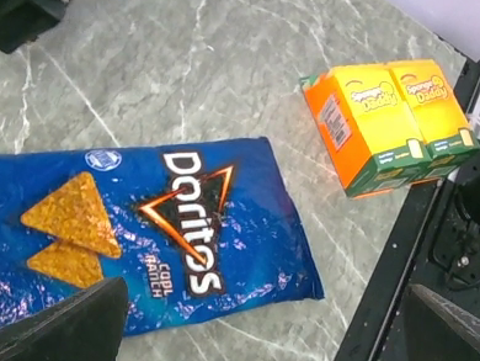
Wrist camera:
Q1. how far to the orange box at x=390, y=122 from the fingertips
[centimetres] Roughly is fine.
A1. 39

